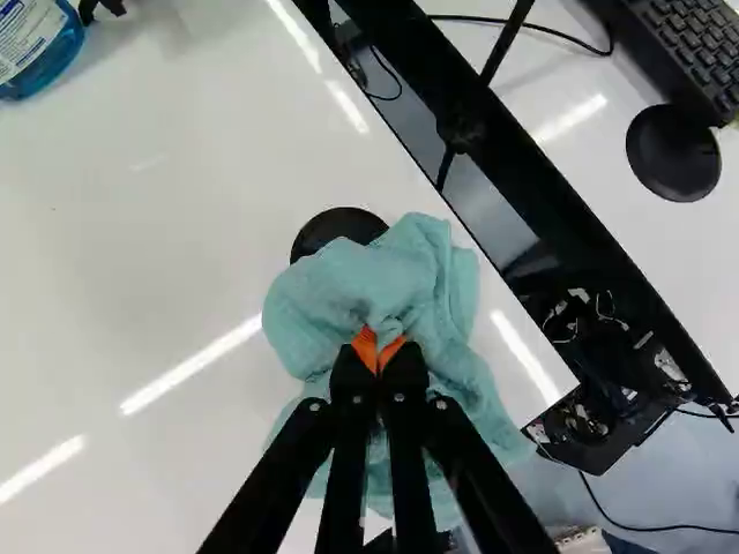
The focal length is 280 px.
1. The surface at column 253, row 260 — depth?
Approximately 8.9 inches
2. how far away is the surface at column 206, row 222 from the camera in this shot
Approximately 9.1 inches
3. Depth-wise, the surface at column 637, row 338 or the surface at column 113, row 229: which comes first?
The surface at column 113, row 229
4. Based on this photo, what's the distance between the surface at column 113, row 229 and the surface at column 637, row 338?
Approximately 38.4 inches
